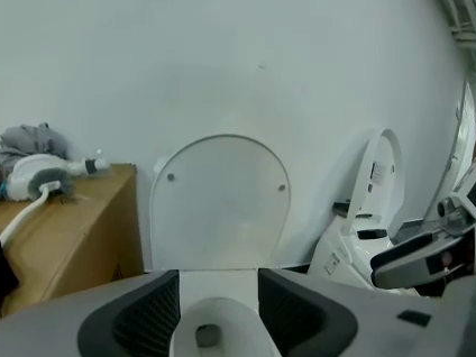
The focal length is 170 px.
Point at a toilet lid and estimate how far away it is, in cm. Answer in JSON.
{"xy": [221, 193], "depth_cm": 40.3}
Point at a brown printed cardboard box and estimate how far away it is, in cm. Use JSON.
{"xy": [81, 243], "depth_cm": 23.3}
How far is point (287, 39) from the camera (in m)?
0.461
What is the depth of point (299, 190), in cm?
74.0
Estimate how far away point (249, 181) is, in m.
0.406
